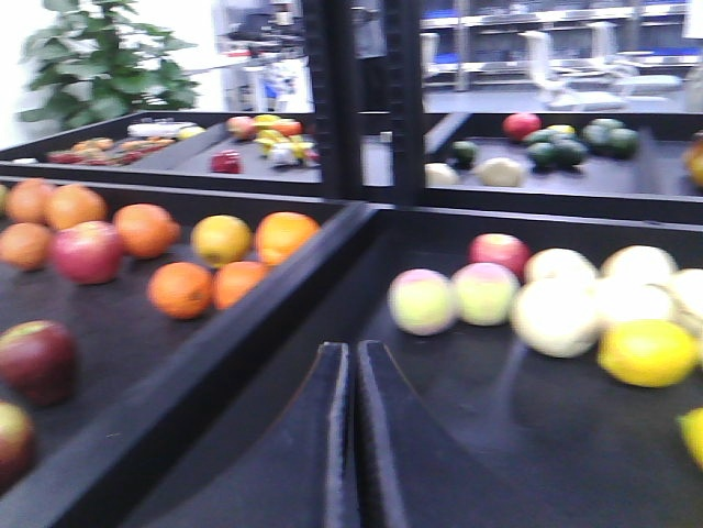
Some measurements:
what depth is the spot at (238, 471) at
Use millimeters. About 71 mm
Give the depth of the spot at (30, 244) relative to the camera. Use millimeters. About 872 mm
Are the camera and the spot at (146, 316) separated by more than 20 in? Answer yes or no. Yes
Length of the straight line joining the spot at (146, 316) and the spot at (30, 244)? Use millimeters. About 288 mm
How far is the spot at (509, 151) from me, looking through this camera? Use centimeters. About 141 cm
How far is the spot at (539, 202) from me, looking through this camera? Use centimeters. About 88 cm
